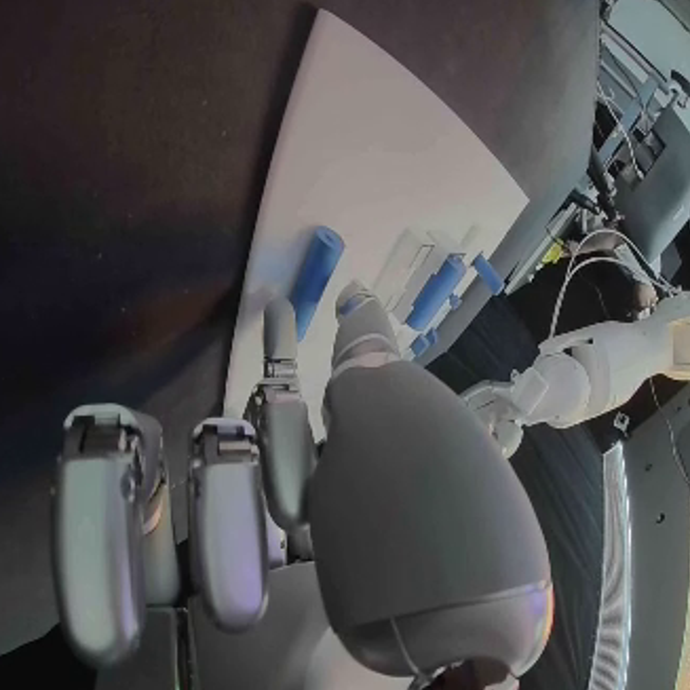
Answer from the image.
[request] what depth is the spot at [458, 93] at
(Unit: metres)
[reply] About 0.12 metres.
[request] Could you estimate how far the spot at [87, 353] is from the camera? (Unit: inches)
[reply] About 3 inches.
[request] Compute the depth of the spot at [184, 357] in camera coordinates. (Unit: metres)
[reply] About 0.12 metres.
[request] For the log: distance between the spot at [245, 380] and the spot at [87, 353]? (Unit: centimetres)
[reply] About 10 centimetres.
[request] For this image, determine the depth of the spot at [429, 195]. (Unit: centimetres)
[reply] About 17 centimetres.
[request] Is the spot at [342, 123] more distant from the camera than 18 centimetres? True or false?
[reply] False.
